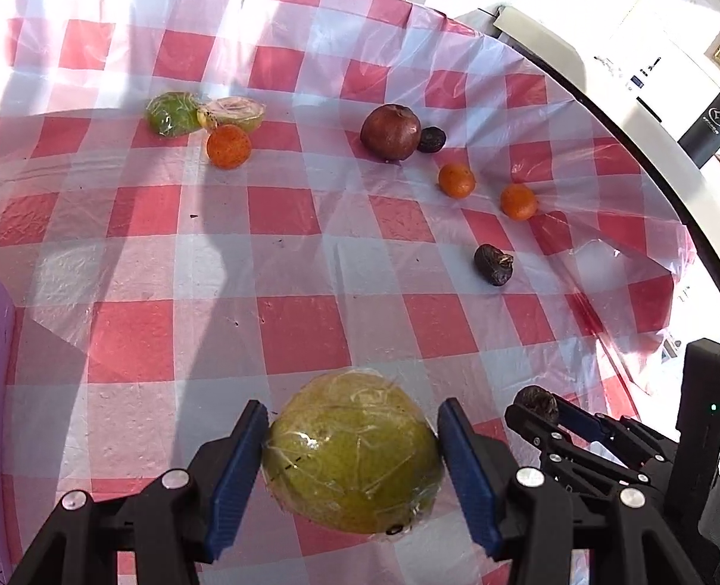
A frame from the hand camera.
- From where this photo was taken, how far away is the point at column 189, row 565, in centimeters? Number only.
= 4.8
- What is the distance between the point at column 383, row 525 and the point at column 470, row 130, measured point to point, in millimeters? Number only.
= 469
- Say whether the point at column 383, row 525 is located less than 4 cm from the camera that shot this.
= no
